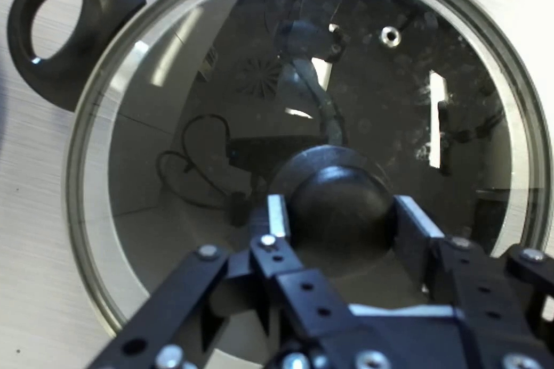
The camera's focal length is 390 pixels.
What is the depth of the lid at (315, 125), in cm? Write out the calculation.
Physical size ≈ 24.4 cm
Edges: (67, 173), (531, 84)
Size in the image = sqrt((531 - 67)^2 + (173 - 84)^2) = 472 px
Depth = focal length * physical size / size in the image = 390 * 24.4 / 472 = 20.2 cm
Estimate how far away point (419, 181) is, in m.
0.21
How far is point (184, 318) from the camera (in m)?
0.09
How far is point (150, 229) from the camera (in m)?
0.21
